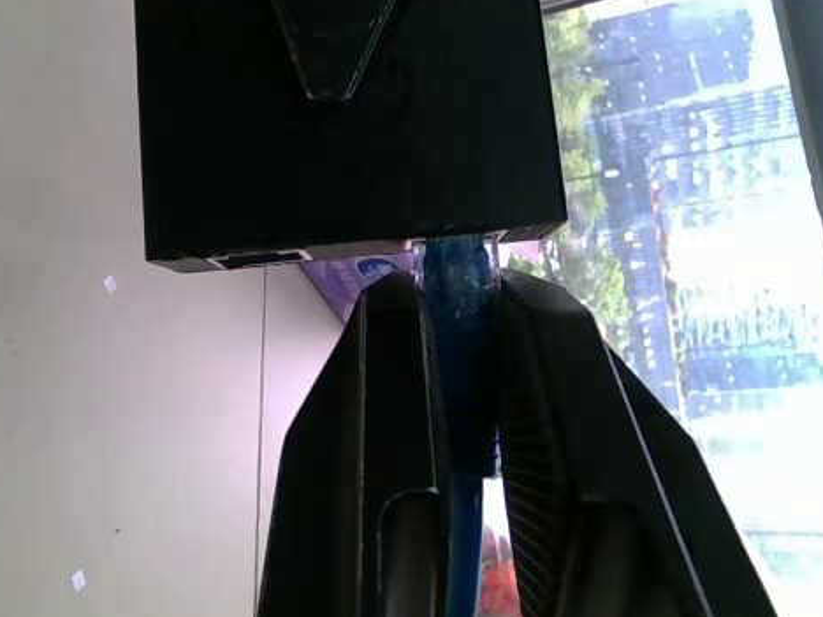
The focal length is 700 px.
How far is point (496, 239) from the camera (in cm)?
9.4
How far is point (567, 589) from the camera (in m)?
0.063
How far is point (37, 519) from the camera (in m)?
0.221
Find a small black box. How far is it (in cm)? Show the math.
Pixel: (261, 173)
Endpoints: (139, 110), (547, 69)
Apparent span = sqrt((547 - 139)^2 + (110 - 69)^2) = 410 px
Real span ≈ 6.0 cm
Distance = focal length * real span / apparent span = 700 * 6.0 / 410 = 10.2 cm
